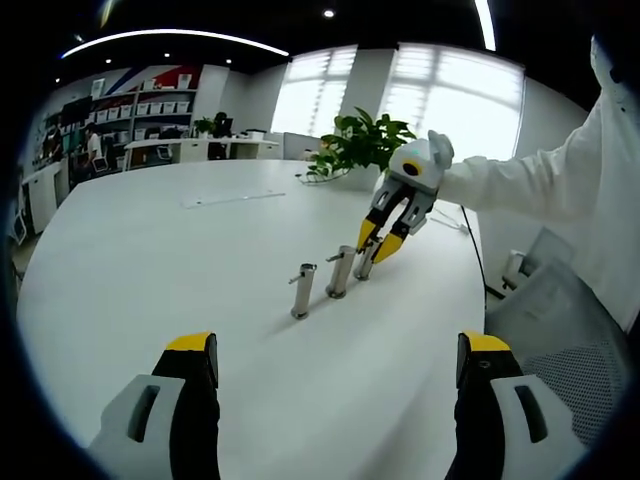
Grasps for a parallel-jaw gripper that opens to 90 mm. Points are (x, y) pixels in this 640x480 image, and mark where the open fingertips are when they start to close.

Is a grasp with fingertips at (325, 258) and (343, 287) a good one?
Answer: Yes

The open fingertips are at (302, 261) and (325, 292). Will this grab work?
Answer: No

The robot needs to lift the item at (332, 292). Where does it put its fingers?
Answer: [[325, 256], [350, 288]]

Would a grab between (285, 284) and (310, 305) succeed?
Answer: Yes

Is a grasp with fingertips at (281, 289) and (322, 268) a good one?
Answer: No

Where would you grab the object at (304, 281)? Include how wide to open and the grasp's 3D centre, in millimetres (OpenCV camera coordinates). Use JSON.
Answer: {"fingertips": [[283, 280], [320, 305]], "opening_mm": 48, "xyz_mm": [-31, 49, 203]}

